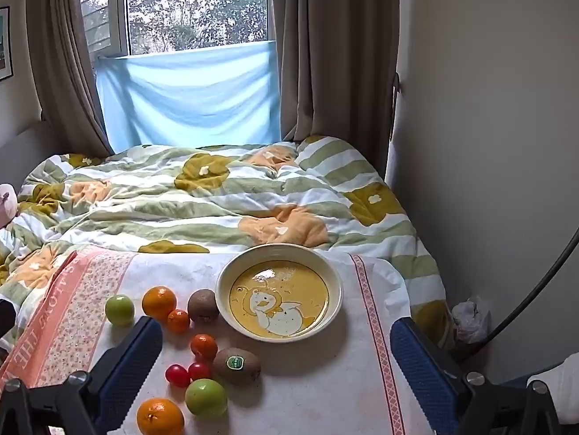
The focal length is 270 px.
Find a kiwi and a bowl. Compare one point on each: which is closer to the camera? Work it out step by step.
Kiwi: at (238, 366), depth: about 31.5 cm
Bowl: at (268, 252), depth: about 49.2 cm
Comparison: 31.5 < 49.2
Closer: kiwi
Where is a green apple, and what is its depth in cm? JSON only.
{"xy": [207, 400], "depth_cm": 27.1}
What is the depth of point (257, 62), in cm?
127.4
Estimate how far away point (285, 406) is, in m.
0.306
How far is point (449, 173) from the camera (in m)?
0.863
